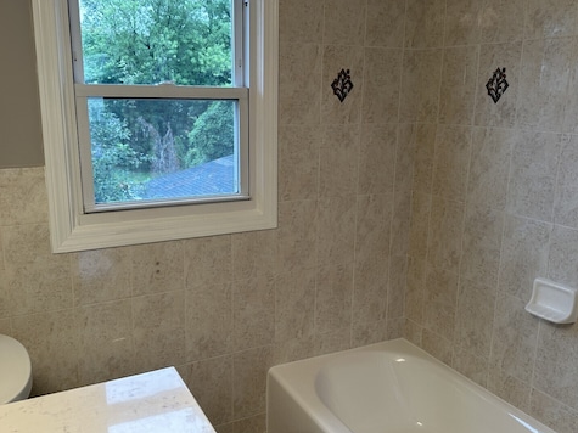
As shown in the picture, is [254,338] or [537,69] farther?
[254,338]

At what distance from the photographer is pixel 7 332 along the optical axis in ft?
6.10

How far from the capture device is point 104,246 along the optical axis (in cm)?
195

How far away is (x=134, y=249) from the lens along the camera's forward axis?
2011 millimetres

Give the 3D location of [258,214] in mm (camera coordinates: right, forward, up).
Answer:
(-128, 2219, 8)

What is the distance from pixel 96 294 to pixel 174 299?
301 mm

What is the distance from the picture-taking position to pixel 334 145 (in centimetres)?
231

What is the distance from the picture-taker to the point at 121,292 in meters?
2.02

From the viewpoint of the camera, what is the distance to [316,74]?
7.23 feet

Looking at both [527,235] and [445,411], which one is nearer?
[527,235]

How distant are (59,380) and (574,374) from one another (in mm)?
1889

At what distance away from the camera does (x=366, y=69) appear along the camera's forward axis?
90.9 inches

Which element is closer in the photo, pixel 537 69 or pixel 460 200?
pixel 537 69

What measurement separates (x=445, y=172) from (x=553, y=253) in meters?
0.61

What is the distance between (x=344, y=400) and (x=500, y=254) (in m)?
0.96

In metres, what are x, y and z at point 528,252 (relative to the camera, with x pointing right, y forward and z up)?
(0.92, 2.02, -0.14)

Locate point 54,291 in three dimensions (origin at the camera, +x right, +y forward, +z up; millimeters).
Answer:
(-846, 1906, -269)

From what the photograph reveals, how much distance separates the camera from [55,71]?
175 centimetres

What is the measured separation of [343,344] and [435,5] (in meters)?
1.62

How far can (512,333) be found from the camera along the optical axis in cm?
212

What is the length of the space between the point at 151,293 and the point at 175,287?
10 centimetres
